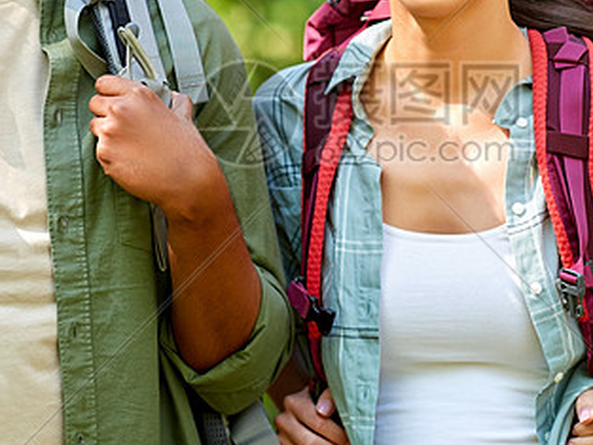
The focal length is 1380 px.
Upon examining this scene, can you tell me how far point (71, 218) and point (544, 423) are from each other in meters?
0.93

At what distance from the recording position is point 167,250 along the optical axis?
8.30 feet

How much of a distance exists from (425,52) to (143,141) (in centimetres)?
63

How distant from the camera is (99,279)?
249 cm

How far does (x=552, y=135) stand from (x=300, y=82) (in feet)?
1.85

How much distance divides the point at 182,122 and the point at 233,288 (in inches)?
12.0

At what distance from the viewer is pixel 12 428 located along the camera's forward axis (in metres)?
2.50

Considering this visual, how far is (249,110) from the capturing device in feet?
8.92

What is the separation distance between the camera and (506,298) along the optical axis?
249 cm

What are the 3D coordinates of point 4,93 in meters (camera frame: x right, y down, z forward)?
(-0.53, -0.23, 2.52)

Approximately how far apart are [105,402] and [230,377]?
0.23 meters

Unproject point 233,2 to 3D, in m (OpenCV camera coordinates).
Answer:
(-0.37, -1.29, 8.08)

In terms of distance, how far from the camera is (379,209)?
8.51 ft

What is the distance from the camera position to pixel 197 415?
2.73 meters

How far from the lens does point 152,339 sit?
2540mm

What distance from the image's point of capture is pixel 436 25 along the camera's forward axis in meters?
2.60

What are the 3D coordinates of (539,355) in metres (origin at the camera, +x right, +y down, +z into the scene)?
(0.44, 0.24, 2.53)

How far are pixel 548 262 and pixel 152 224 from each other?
726 millimetres
